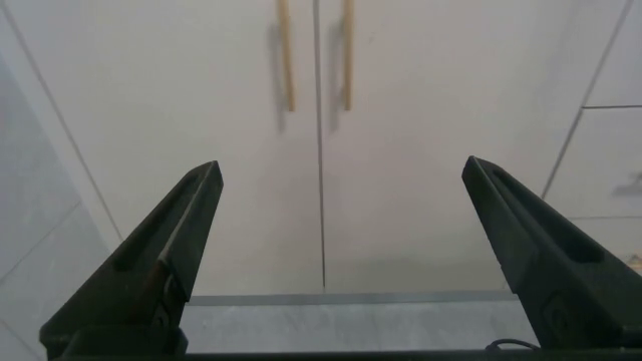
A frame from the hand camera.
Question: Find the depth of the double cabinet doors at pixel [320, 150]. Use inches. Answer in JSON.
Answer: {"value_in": 21.2}

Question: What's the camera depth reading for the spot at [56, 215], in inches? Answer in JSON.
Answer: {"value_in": 20.9}

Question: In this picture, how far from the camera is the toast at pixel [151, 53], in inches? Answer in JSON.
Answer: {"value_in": null}

